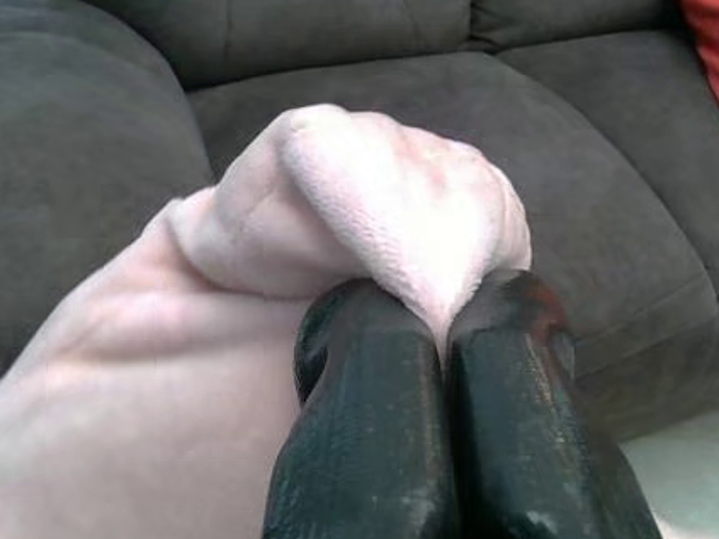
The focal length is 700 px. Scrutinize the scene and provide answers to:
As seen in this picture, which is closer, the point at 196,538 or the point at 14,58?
the point at 196,538

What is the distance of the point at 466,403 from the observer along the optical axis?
2.65 inches

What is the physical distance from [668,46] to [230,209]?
1.04 meters

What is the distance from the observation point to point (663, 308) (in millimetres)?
681

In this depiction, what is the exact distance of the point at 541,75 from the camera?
36.99 inches

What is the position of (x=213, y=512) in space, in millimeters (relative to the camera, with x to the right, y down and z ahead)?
(-25, 41, 117)

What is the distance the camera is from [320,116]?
10.4cm

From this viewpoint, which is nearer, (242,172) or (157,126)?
(242,172)

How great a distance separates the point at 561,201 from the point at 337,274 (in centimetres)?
63.7

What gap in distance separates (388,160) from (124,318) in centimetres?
6.0

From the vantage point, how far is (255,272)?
11.3cm

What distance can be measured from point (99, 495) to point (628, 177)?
742mm

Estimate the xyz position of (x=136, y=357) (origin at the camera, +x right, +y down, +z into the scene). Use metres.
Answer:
(-0.040, 0.016, 0.126)

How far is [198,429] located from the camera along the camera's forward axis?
11.8 centimetres

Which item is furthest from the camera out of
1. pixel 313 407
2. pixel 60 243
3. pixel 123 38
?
pixel 123 38

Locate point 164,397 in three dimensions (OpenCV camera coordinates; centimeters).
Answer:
(-3.4, 2.2, 12.1)

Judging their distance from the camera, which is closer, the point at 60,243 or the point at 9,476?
the point at 9,476

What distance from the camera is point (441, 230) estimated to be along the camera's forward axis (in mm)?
92

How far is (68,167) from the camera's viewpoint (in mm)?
491

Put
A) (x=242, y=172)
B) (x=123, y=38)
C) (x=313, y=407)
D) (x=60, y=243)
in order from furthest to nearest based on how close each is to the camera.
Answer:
1. (x=123, y=38)
2. (x=60, y=243)
3. (x=242, y=172)
4. (x=313, y=407)

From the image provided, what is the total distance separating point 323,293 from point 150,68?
734 millimetres

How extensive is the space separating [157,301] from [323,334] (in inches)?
2.03

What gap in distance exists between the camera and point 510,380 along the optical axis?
2.64 inches
